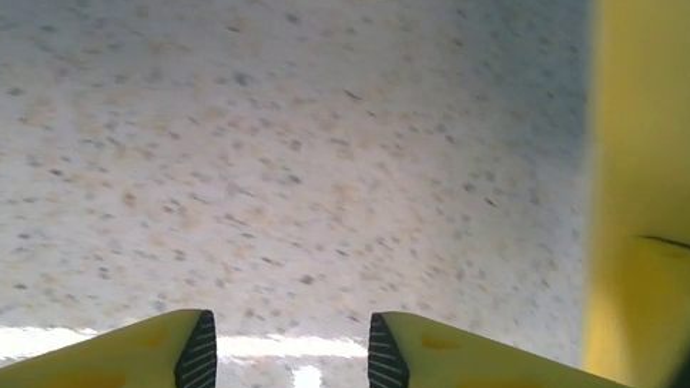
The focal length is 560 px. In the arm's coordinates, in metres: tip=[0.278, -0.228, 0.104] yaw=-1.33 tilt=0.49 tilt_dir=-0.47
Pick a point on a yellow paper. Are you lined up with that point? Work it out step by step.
Yellow paper: pixel (672, 77)
Going straight down, the gripper lands at: (199, 208)
Gap right in the image: about 0.101 m
Gap up in the image: about 0.042 m
Image right, in the arm's axes = (cos(yaw), sin(yaw)) = (cos(-1.33), sin(-1.33)) = (0.238, -0.971)
Image up, in the arm's axes = (-sin(yaw), cos(yaw)) = (0.971, 0.238)
Move = gap right * image right + gap up * image up = 0.101 * (0.238, -0.971) + 0.042 * (0.971, 0.238) = (0.065, -0.088) m
Goal = tip + move = (0.278, -0.228) + (0.065, -0.088) = (0.343, -0.316) m
Length of the move = sqrt(0.065^2 + (-0.088)^2) = 0.109 m
Lined up (within 0.02 m)? 0.109 >= 0.02, so no
